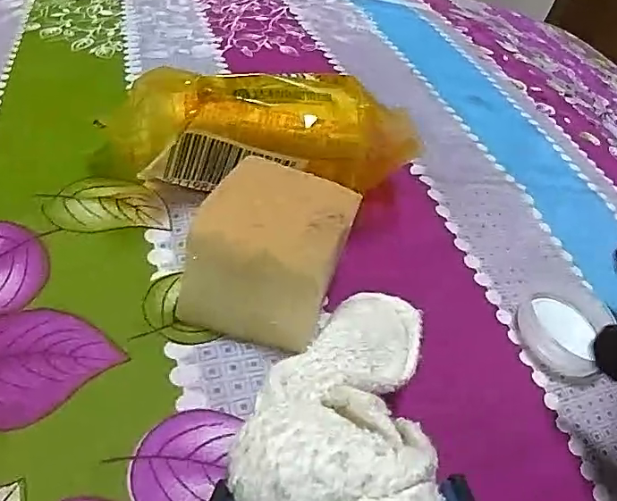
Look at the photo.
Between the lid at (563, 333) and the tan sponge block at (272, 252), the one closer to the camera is the tan sponge block.
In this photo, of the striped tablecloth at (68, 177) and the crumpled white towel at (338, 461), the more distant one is the striped tablecloth.
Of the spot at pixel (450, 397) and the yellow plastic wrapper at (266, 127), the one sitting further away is the yellow plastic wrapper at (266, 127).
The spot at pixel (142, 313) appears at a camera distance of 14.9cm.
